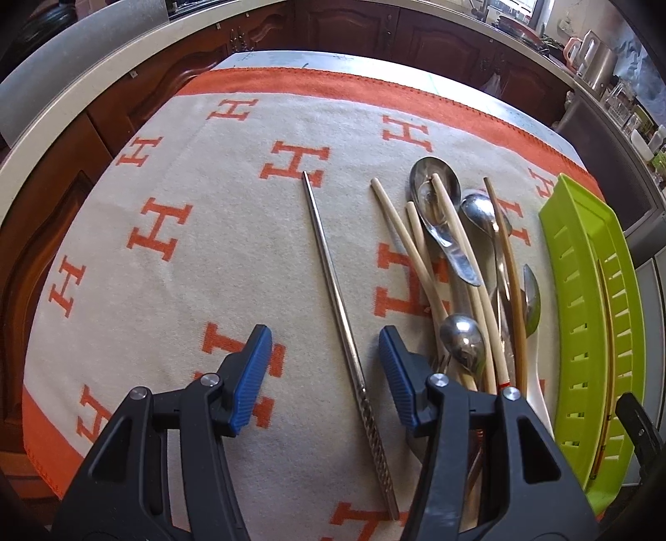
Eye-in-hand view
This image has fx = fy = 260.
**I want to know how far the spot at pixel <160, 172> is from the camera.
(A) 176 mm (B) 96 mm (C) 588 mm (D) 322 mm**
A

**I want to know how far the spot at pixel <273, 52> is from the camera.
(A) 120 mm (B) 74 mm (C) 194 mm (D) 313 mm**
D

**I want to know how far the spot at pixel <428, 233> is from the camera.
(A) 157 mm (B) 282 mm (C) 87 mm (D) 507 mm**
A

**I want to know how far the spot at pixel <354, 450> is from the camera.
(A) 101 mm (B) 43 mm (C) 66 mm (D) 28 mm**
A

